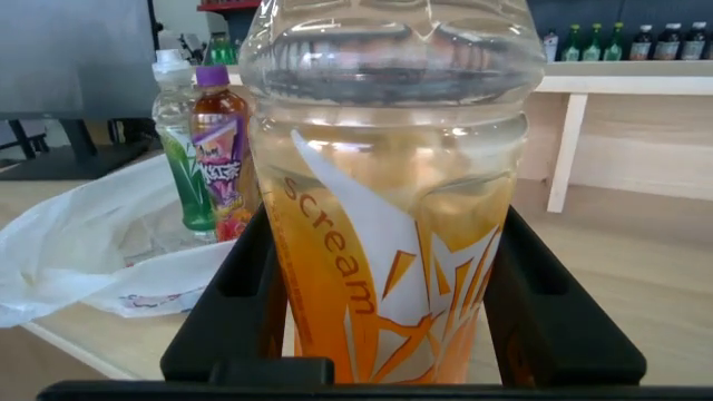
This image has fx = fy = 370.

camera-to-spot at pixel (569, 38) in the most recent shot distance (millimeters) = 1642
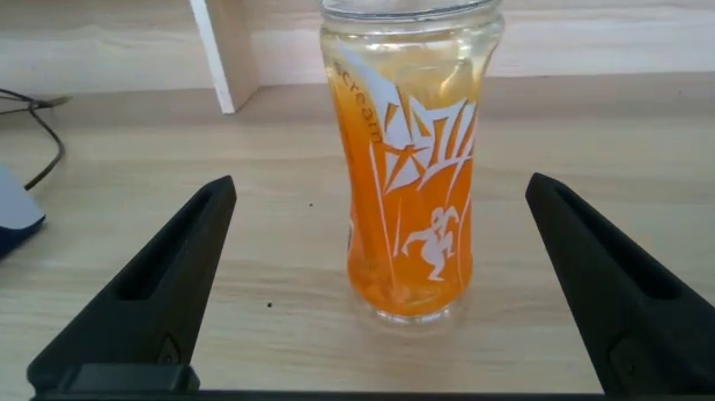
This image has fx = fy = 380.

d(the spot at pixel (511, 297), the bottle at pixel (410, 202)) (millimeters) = 116
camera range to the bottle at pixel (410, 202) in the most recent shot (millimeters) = 150
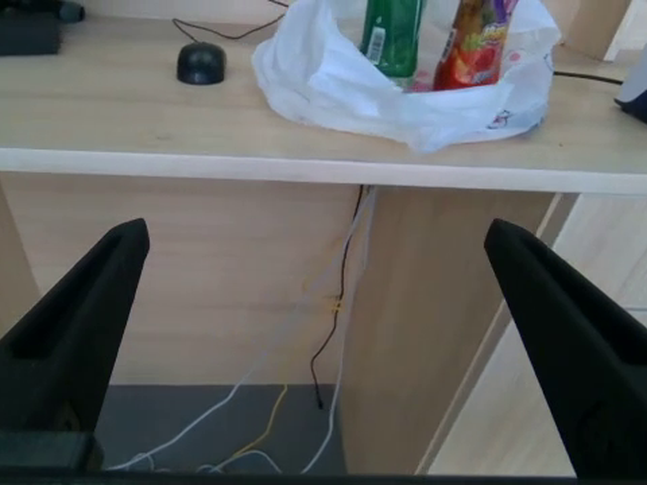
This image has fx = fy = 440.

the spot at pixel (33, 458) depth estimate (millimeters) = 58
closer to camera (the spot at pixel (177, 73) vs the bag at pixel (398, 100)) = bag at pixel (398, 100)
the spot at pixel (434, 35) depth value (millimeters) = 498
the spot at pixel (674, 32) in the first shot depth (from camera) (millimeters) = 1444
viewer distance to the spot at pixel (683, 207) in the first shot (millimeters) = 468
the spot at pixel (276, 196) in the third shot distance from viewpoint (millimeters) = 880
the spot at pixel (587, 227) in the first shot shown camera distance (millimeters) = 449
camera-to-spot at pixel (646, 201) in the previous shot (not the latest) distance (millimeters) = 278
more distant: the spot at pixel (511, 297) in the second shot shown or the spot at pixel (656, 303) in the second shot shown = spot at pixel (511, 297) in the second shot shown
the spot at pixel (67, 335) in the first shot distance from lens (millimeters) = 348
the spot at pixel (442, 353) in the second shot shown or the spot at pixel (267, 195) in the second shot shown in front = spot at pixel (442, 353) in the second shot shown
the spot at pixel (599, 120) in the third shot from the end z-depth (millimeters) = 494
